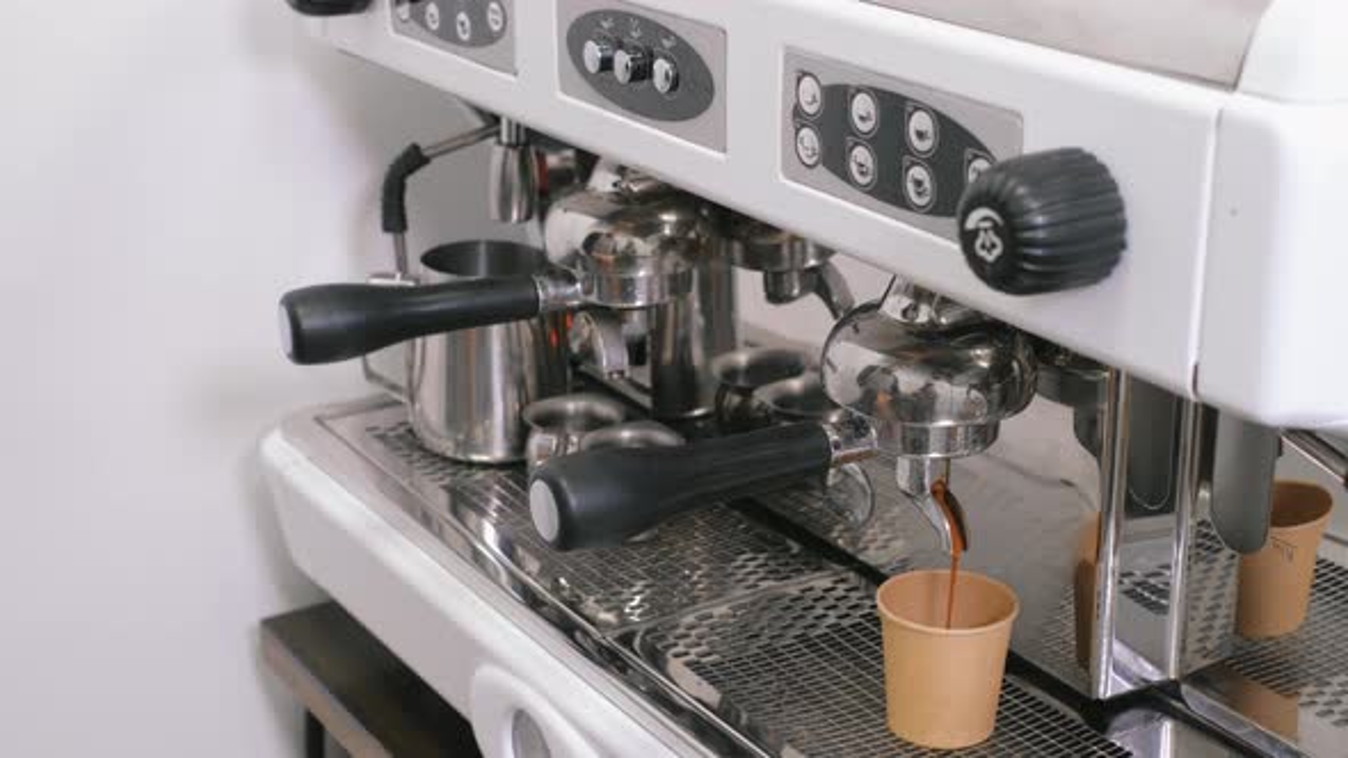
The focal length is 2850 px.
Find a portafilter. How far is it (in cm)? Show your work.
Location: (869, 373)
Edge pixels: (535, 523), (1033, 355)
Apparent size = sqrt((1033 - 535)^2 + (523 - 355)^2) = 526 px
True size: about 21.6 cm
Distance from the camera = focal length * true size / apparent size = 2850 * 21.6 / 526 = 117.0 cm
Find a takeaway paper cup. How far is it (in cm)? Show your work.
Location: (944, 656)
Edge pixels: (940, 747), (947, 571)
Apparent size = sqrt((947 - 940)^2 + (747 - 571)^2) = 176 px
True size: about 7.3 cm
Distance from the camera = focal length * true size / apparent size = 2850 * 7.3 / 176 = 118.2 cm
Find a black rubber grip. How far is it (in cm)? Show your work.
Location: (666, 482)
Edge pixels: (531, 510), (830, 446)
Apparent size = sqrt((830 - 531)^2 + (510 - 446)^2) = 306 px
True size: about 12.6 cm
Distance from the camera = focal length * true size / apparent size = 2850 * 12.6 / 306 = 117.4 cm
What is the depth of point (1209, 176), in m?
0.934
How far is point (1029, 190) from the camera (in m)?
0.954
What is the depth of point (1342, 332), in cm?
92.9
